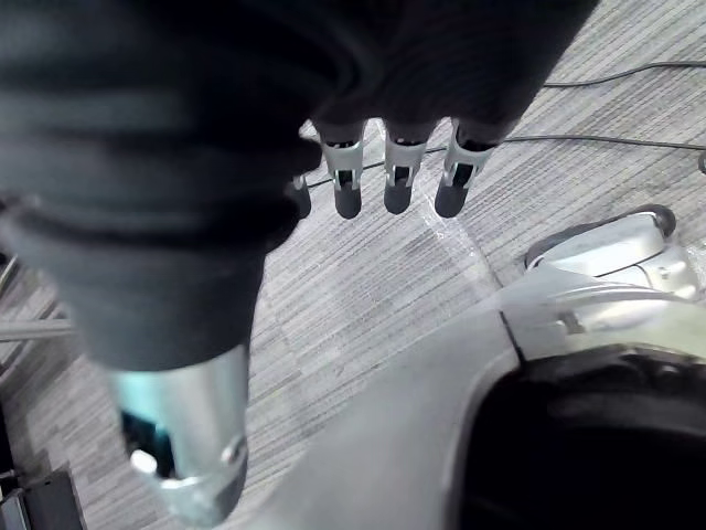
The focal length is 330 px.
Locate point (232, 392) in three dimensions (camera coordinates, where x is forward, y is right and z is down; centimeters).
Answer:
(7.4, -2.5, 2.5)

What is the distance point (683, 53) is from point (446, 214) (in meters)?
0.58

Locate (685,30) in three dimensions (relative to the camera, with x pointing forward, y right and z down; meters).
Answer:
(0.455, 0.487, -0.355)

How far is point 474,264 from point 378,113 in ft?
1.73

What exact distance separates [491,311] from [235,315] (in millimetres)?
161

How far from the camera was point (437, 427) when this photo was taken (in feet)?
0.34

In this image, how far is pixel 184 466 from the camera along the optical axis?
2.86 inches

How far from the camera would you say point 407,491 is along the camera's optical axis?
0.291 ft

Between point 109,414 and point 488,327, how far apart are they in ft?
3.83

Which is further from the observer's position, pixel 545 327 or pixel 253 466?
pixel 253 466

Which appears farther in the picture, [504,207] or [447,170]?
[504,207]

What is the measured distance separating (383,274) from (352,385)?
0.744 feet

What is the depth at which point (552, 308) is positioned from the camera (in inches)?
6.65

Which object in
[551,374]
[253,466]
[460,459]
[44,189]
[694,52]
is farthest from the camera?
[253,466]

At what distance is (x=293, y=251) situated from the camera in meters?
0.72

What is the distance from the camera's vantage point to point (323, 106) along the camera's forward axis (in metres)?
0.06

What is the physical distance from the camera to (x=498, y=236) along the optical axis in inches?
21.68

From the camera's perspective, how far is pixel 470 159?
5.29 inches

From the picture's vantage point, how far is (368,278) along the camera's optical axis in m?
0.65

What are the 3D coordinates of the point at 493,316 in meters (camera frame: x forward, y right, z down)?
(0.180, 0.080, 0.020)

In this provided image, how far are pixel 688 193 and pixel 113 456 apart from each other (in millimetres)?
1401

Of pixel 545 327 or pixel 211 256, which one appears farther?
pixel 545 327

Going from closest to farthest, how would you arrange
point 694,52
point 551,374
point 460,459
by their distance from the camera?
point 460,459 → point 551,374 → point 694,52
